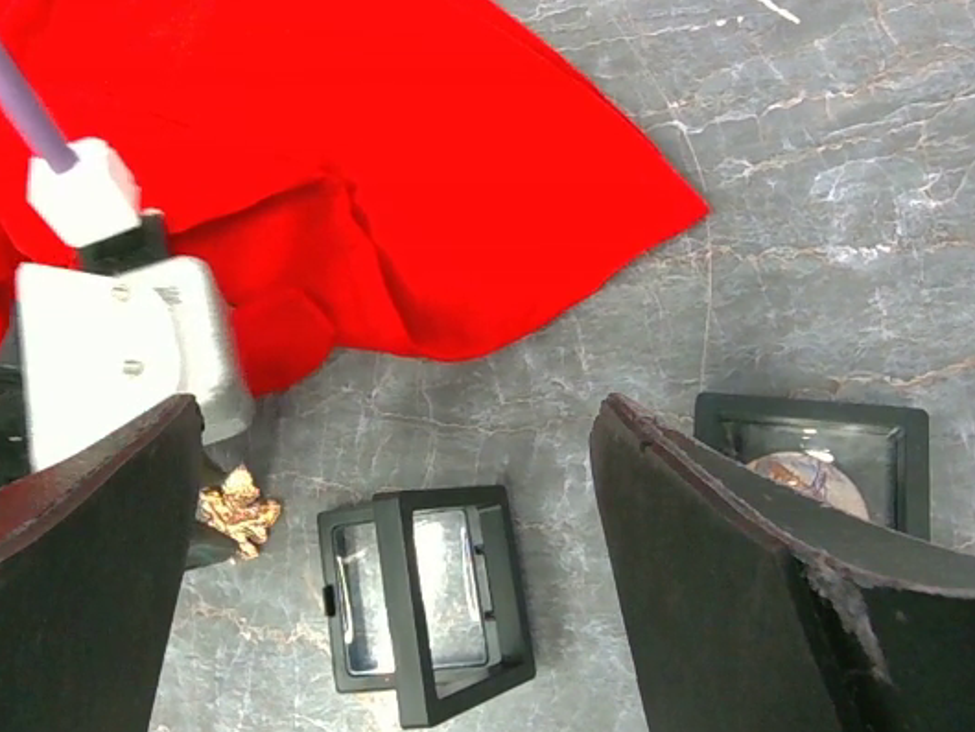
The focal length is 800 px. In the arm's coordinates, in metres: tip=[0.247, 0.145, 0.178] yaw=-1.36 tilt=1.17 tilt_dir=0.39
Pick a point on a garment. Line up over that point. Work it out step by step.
Garment: at (410, 187)
Going straight down, the gripper lands at: (566, 464)
Offset right in the picture ≈ -0.060 m
Offset up in the picture ≈ 0.118 m
Picture right, in the arm's axes = (cos(yaw), sin(yaw)) = (cos(-1.36), sin(-1.36)) = (0.209, -0.978)
Picture up, in the arm's axes = (-sin(yaw), cos(yaw)) = (0.978, 0.209)
Move = offset right × picture right + offset up × picture up = -0.060 × (0.209, -0.978) + 0.118 × (0.978, 0.209) = (0.103, 0.083) m
Target = tip + move = (0.247, 0.145) + (0.103, 0.083) = (0.350, 0.228) m
Distance to move = √(0.103² + 0.083²) = 0.132 m
Lined up before the move (within 0.02 m)? 0.132 ≥ 0.02, so no
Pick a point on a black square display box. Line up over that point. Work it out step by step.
Black square display box: at (426, 657)
Going straight down, the gripper lands at: (566, 464)
Offset right in the picture ≈ -0.031 m
Offset up in the picture ≈ -0.061 m
Picture right, in the arm's axes = (cos(yaw), sin(yaw)) = (cos(-1.36), sin(-1.36)) = (0.209, -0.978)
Picture up, in the arm's axes = (-sin(yaw), cos(yaw)) = (0.978, 0.209)
Move = offset right × picture right + offset up × picture up = -0.031 × (0.209, -0.978) + (-0.061) × (0.978, 0.209) = (-0.066, 0.018) m
Target = tip + move = (0.247, 0.145) + (-0.066, 0.018) = (0.181, 0.163) m
Distance to move = √((-0.066)² + 0.018²) = 0.068 m
Lined up before the move (within 0.02 m)? 0.068 ≥ 0.02, so no
